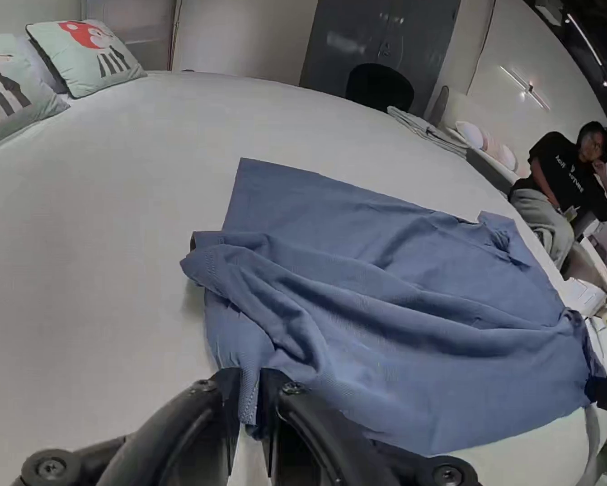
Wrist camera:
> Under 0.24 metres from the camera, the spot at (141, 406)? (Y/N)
Y
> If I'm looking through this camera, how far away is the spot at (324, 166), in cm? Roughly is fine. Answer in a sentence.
The depth of the spot at (324, 166) is 38 centimetres.
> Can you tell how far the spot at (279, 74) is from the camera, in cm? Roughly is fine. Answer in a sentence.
The estimated depth of the spot at (279, 74) from the camera is 232 centimetres.
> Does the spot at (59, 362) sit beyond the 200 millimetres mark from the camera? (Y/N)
N
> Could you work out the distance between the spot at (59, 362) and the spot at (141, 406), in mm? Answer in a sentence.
The real-world distance between the spot at (59, 362) and the spot at (141, 406) is approximately 64 millimetres.
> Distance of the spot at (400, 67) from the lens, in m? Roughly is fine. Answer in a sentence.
The spot at (400, 67) sits 2.32 metres from the camera.
